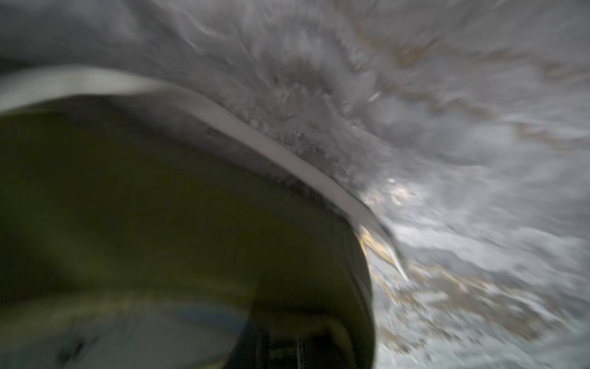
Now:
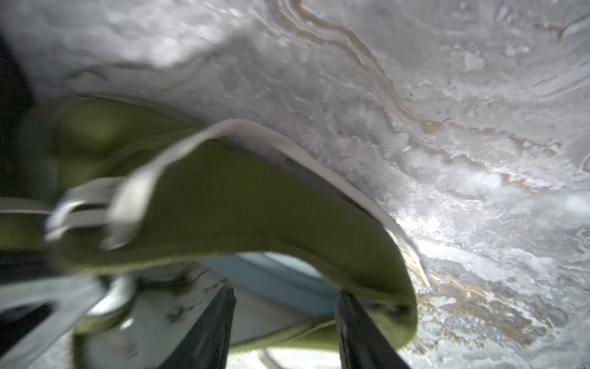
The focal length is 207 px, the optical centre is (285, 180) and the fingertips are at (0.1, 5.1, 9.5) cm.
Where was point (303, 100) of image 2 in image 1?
[213, 32]
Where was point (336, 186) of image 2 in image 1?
[279, 163]
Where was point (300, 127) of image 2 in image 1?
[218, 78]
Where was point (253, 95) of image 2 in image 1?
[143, 34]
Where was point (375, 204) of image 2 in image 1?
[334, 183]
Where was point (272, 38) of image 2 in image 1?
out of view
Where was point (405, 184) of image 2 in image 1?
[376, 150]
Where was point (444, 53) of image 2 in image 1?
out of view
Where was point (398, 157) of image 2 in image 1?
[362, 111]
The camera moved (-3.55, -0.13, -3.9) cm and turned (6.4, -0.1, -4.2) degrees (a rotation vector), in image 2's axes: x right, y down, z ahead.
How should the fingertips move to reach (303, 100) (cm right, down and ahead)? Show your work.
In image 1: (213, 32)
Lens distortion: small
Corrected for the turn = (213, 32) rotated by (-6.4, 0.1, 4.2) degrees = (228, 60)
Disparity in x = 228 - 303 = -75 px
Pixels from centre = 228 - 285 = -57 px
Depth = (focal length * move right - pixels from centre * move ahead) / disparity = (207 * (-3.55) - (-57) * (-3.9)) / (-75) = (-734.85 - 222.3) / (-75) = -957.15 / (-75) = 12.8 cm
Right of the camera ~ 1.1 cm
Down from the camera ~ -4.6 cm
Offset = (right, down, depth) - fingertips = (1.1, -4.6, 12.8) - (0.1, 5.1, 9.5) = (1.0, -9.7, 3.3) cm
Would the fingertips close on that exact spot? no
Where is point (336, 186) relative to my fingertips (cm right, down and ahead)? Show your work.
In image 1: (279, 163)
Lens distortion: small
Corrected for the turn = (279, 163) rotated by (-6.4, 0.1, 4.2) degrees = (280, 186)
Disparity in x = 280 - 336 = -56 px
Pixels from centre = 280 - 285 = -5 px
Depth = (focal length * move right - pixels from centre * move ahead) / disparity = (207 * (-3.55) - (-5) * (-3.9)) / (-56) = (-734.85 - 19.5) / (-56) = -754.35 / (-56) = 13.5 cm
Right of the camera = (x - centre x) * depth / focal length = (336 - 285) * 13.5 / 207 = 3.3 cm
Down from the camera = (y - centre y) * depth / focal length = (186 - 180) * 13.5 / 207 = 0.4 cm
Offset = (right, down, depth) - fingertips = (3.3, 0.4, 13.5) - (0.1, 5.1, 9.5) = (3.2, -4.7, 4.0) cm
Would the fingertips close on that exact spot? no
